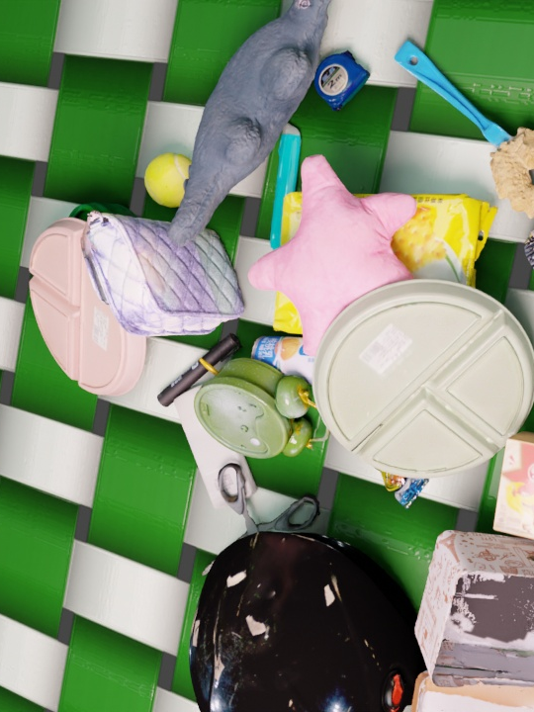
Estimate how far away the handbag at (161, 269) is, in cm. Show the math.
Endpoints: (90, 275), (236, 275)
Physical size ≈ 16.5 cm
Size in the image = 236 - 90 = 146 px
Focal length ≈ 910 px
Distance from the camera = focal length × physical size / size in the image = 910 × 16.5 / 146 = 102.8 cm
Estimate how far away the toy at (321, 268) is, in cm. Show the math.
Endpoints: (389, 193), (310, 355)
Physical size ≈ 18.4 cm
Size in the image = √((389 - 310)² + (355 - 193)²) = 180 px
Distance from the camera = focal length × physical size / size in the image = 910 × 18.4 / 180 = 93.0 cm
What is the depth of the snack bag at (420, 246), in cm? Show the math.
Endpoints: (278, 234), (488, 237)
Physical size ≈ 22.7 cm
Size in the image = √((488 - 278)² + (237 - 234)²) = 210 px
Distance from the camera = focal length × physical size / size in the image = 910 × 22.7 / 210 = 98.4 cm
